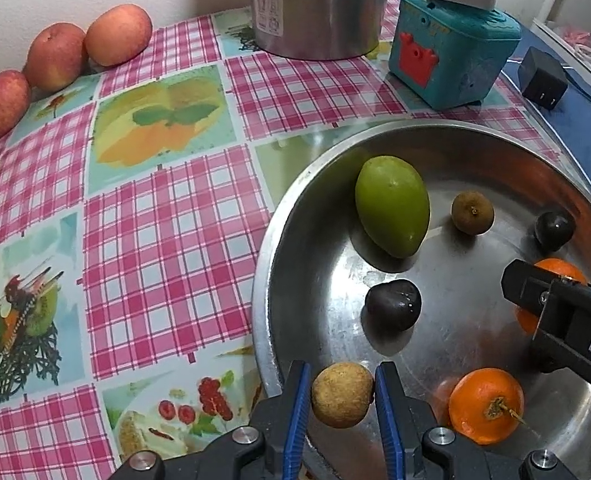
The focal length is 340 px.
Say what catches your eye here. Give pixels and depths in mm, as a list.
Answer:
- steel bowl (276, 245): 151 mm
- small tan round fruit (341, 394): 103 mm

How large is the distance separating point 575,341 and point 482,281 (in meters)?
0.128

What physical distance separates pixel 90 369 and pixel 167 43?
0.324 metres

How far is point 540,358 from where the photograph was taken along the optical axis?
13.8 centimetres

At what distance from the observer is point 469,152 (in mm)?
194

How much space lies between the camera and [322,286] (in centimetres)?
16.9

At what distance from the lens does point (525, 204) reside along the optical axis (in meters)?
0.193

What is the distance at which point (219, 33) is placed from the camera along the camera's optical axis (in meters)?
0.312

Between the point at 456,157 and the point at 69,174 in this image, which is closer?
the point at 456,157

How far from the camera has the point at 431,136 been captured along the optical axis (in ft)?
0.625

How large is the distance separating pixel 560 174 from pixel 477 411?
0.165 m

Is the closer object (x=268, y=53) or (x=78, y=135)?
(x=78, y=135)

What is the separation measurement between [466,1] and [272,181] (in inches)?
7.00

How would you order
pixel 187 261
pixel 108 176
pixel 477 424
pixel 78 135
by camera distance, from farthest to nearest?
1. pixel 78 135
2. pixel 108 176
3. pixel 187 261
4. pixel 477 424

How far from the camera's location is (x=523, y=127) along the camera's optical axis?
0.795 feet

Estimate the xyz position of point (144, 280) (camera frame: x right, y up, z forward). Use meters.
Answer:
(-0.085, -0.020, 0.179)

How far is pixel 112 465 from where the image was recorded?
0.131 m

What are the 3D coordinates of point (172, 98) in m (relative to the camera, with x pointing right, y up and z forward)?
(-0.103, 0.118, 0.252)
